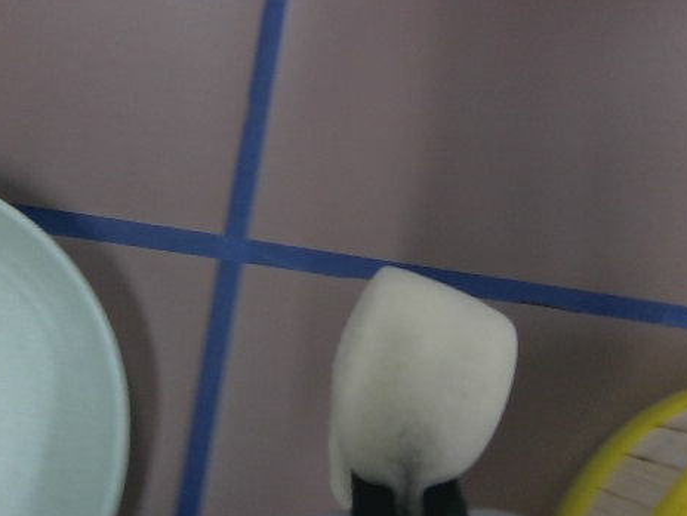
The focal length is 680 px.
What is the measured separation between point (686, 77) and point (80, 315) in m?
0.288

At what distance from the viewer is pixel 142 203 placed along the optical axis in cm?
27.4

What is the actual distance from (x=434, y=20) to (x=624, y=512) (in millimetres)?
216

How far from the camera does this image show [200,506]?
26.4 cm

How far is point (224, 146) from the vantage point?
0.283 m

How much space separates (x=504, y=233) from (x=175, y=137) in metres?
0.145

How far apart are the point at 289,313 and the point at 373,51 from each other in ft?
0.394

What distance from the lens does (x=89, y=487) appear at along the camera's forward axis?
244 mm

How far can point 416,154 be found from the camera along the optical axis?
0.971 feet

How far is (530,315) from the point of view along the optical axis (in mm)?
296

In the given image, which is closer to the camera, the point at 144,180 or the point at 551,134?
the point at 144,180

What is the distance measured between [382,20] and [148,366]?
0.177m

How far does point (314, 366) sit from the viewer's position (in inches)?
10.95

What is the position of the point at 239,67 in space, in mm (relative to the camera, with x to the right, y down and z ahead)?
(-44, -81, 288)

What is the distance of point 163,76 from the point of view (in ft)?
0.925

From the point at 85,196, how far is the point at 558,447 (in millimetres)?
220

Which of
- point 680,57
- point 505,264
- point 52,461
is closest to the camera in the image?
point 52,461

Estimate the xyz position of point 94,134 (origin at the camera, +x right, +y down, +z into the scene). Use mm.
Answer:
(-100, -50, 274)

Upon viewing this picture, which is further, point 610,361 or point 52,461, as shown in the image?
point 610,361

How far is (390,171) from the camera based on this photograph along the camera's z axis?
0.293m

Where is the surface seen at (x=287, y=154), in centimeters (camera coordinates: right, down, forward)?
(-2.3, -4.3, 28.7)

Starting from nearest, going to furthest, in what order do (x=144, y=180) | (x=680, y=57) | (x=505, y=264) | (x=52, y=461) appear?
1. (x=52, y=461)
2. (x=144, y=180)
3. (x=505, y=264)
4. (x=680, y=57)

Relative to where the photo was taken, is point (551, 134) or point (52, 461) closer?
point (52, 461)
